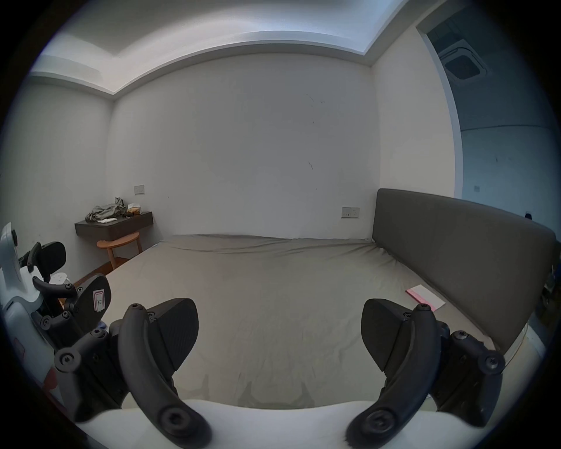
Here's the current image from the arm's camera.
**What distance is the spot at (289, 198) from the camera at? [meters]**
It's roughly 1.41 m from the lens.

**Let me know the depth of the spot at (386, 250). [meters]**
Roughly 1.19 m.

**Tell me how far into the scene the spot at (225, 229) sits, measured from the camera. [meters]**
The depth is 1.48 m.

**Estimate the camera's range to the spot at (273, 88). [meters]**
Depth: 1.16 m.

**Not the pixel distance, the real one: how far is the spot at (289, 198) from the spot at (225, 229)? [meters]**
Approximately 0.66 m.

